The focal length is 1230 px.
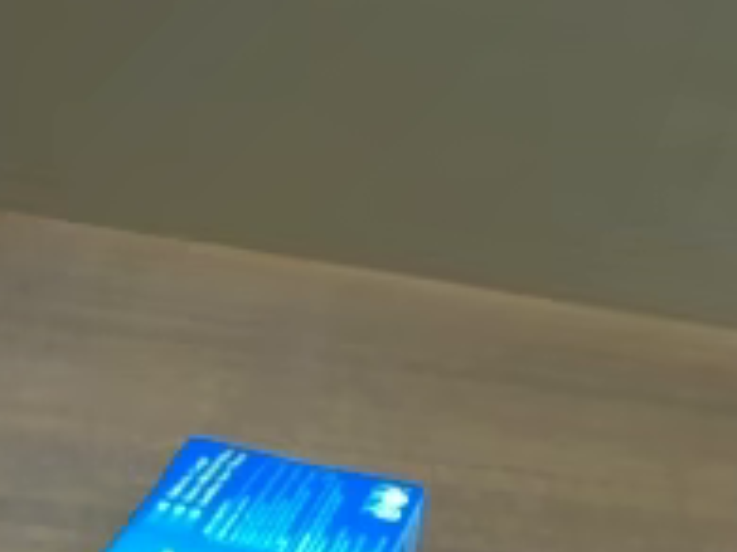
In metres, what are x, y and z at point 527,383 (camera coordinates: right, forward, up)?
(0.072, 0.550, -0.049)

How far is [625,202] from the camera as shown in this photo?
609 mm

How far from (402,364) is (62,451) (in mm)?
156

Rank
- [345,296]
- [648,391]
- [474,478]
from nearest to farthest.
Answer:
[474,478]
[648,391]
[345,296]

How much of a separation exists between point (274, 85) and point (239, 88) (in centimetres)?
1.7

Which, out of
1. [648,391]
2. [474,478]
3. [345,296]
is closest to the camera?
[474,478]

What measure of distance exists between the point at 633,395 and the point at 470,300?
0.365ft

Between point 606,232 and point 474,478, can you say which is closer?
point 474,478

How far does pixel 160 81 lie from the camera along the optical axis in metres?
0.639

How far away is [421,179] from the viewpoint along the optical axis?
629 mm

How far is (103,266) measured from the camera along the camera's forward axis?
62.7 centimetres

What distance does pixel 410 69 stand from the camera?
0.608 m

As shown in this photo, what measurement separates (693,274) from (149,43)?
0.952ft

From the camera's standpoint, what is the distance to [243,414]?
1.663 feet

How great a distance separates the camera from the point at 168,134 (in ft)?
2.129

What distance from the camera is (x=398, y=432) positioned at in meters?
0.499

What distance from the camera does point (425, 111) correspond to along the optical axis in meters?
0.614

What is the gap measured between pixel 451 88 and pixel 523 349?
131mm

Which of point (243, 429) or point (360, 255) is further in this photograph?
point (360, 255)

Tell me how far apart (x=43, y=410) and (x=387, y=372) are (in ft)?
0.469

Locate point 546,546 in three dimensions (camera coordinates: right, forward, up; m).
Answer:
(0.064, 0.434, -0.098)

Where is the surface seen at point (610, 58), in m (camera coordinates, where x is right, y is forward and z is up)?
(0.115, 0.584, 0.102)
